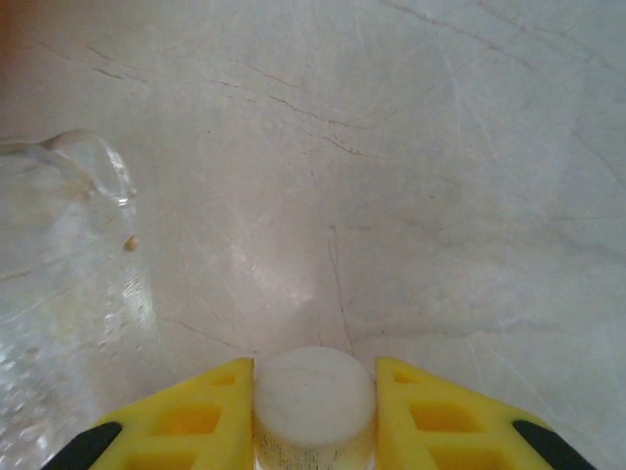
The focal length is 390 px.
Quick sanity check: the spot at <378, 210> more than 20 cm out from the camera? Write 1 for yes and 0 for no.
0
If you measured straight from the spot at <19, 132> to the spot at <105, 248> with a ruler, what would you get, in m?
0.046 m.
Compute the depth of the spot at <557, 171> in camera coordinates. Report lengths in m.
0.099 m.
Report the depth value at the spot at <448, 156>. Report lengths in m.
0.103 m.
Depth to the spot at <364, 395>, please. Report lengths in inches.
3.0 in.
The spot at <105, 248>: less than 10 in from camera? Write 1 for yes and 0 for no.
1
